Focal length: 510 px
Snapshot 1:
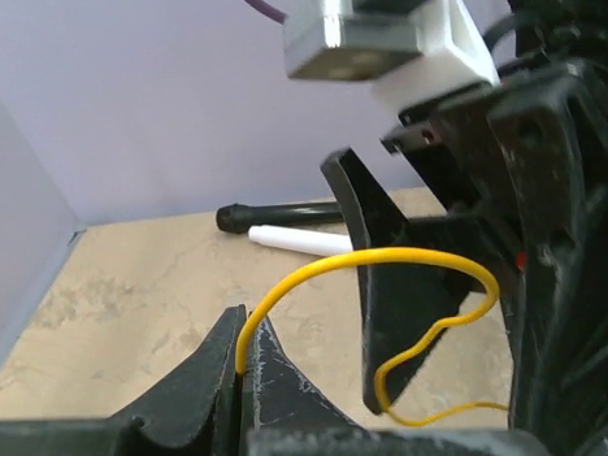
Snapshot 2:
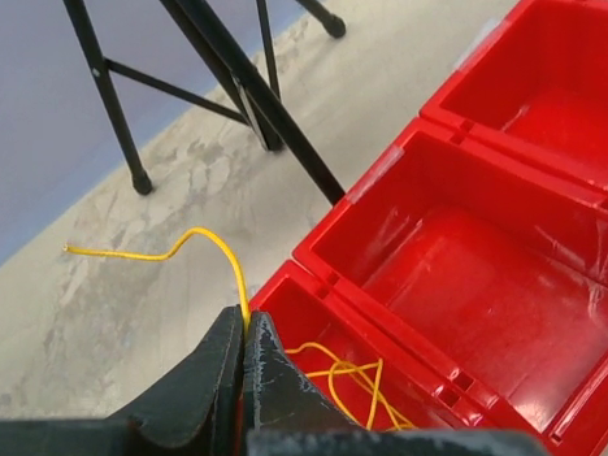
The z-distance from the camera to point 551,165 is 0.272 m.
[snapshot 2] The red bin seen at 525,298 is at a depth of 0.320 m.
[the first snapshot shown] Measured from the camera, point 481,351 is 0.576 m away.
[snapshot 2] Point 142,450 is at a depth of 0.038 m.
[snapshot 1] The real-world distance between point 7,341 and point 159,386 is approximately 0.825 m.
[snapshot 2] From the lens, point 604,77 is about 0.345 m away.
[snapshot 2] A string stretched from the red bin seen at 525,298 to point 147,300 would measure 0.303 m.
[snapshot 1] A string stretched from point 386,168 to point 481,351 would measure 0.355 m.
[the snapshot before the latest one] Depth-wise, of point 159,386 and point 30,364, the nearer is point 159,386.
